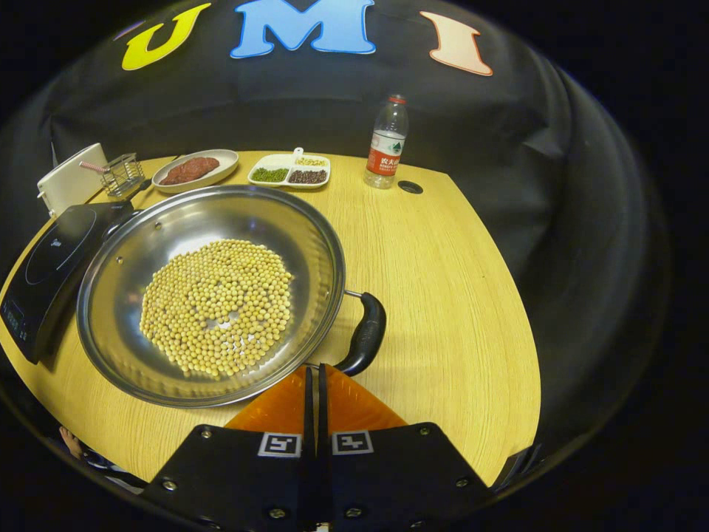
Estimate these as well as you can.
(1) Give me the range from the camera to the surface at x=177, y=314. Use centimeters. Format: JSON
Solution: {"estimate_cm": 18.5}
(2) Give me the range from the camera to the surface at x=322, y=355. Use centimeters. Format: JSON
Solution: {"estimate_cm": 21.0}
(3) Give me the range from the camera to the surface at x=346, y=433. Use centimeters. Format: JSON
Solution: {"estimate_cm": 6.5}
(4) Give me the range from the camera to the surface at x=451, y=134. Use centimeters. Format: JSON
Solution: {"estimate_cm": 48.3}
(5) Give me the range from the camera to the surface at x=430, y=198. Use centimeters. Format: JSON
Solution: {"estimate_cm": 46.4}
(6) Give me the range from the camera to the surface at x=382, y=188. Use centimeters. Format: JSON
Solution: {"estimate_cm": 45.6}
